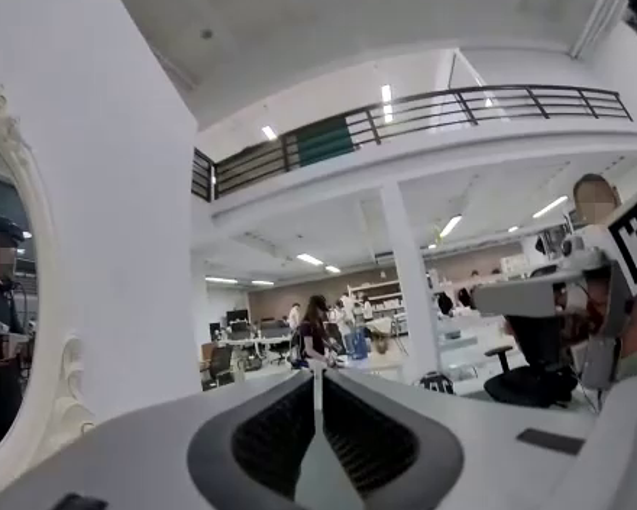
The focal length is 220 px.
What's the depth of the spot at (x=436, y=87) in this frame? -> approx. 4.11 m
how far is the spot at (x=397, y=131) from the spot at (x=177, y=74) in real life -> approx. 4.63 m
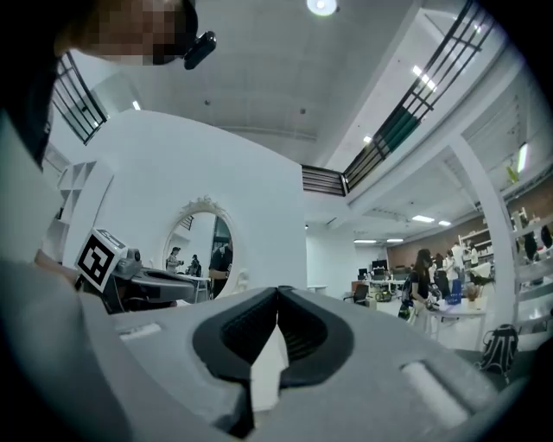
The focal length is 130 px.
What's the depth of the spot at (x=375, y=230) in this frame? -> approx. 4.65 m
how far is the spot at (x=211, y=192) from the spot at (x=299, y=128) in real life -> approx. 5.10 m
